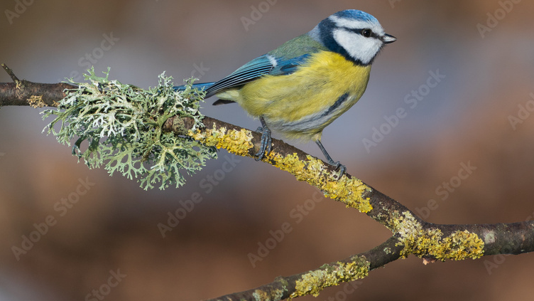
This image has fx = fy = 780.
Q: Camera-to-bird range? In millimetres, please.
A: 362 mm
